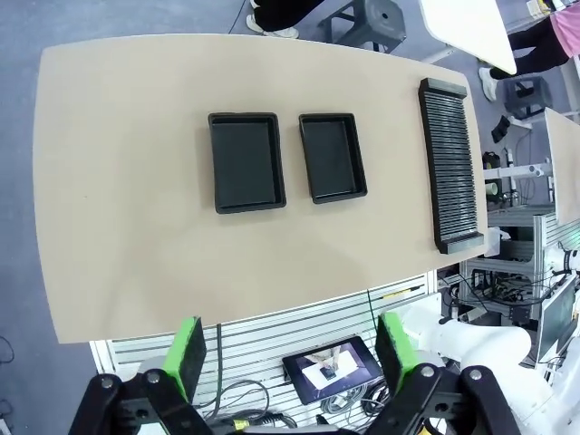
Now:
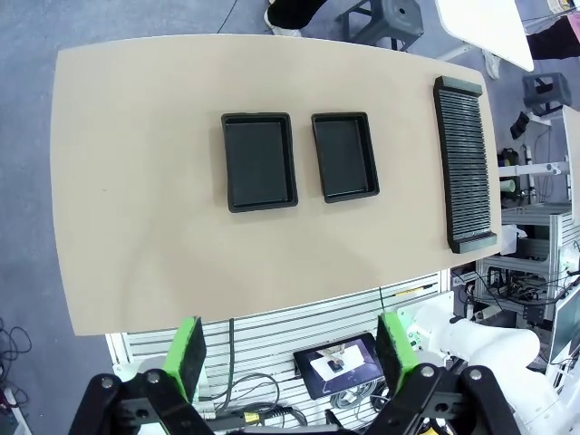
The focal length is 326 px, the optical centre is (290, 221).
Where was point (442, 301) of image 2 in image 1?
[430, 303]
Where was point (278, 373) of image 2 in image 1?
[267, 380]
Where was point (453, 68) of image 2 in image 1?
[438, 70]
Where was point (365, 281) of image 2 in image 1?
[353, 284]
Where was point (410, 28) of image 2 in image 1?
[392, 33]
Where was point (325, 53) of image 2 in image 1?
[312, 54]
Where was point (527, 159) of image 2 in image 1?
[509, 162]
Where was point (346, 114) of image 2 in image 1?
[333, 115]
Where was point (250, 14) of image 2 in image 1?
[236, 20]
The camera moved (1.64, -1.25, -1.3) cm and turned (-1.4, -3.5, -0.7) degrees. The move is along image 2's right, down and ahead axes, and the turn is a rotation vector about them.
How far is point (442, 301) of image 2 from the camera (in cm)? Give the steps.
Match in image 1: (430, 303)
Lens distortion: too large to triangulate
Estimated depth ≈ 99.1 cm
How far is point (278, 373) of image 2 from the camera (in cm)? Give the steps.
Match in image 1: (267, 380)
Lens distortion: too large to triangulate
Estimated depth ≈ 83.3 cm
